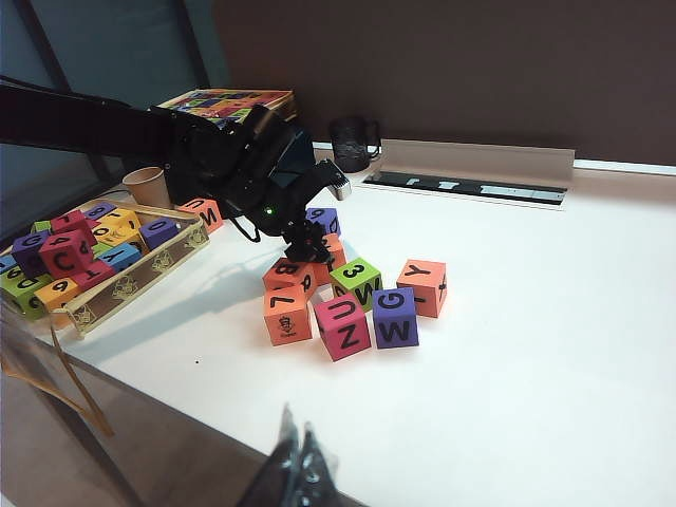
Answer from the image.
Along the viewing direction, how far away is the spot at (529, 22), in m? A rough figure will do.
Roughly 0.76 metres from the viewpoint.
How far does the spot at (242, 368) lie from the point of view of this shot, in m? A rough figure will do.
About 0.59 metres.
From this vantage point, how far off is the spot at (569, 406), in m? A rough figure will do.
Estimated at 0.47 metres.
